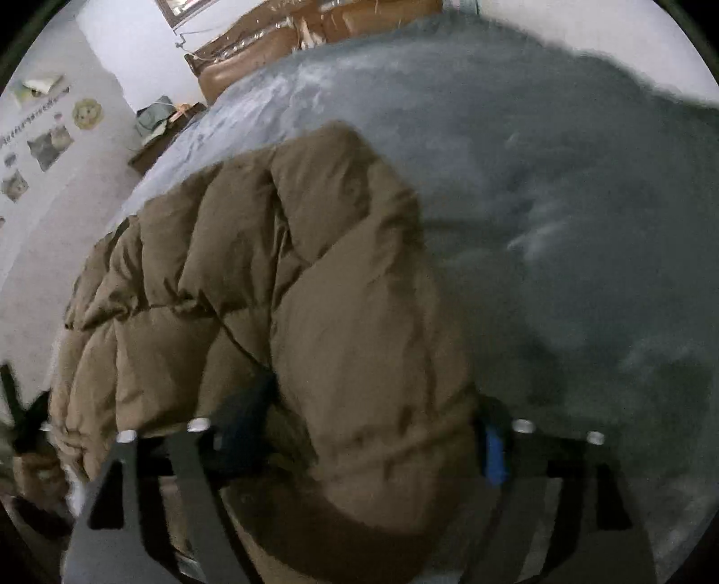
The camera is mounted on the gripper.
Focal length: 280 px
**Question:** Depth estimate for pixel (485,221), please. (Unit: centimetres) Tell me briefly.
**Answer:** Approximately 19.9 centimeters.

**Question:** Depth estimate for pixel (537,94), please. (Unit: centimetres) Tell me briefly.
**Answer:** Approximately 30.7 centimeters.

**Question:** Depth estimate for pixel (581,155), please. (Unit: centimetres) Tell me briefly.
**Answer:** Approximately 20.8 centimeters.

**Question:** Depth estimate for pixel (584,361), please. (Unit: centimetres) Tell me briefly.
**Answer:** Approximately 12.3 centimeters.

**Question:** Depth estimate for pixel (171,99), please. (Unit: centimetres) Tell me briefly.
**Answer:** Approximately 137.4 centimeters.

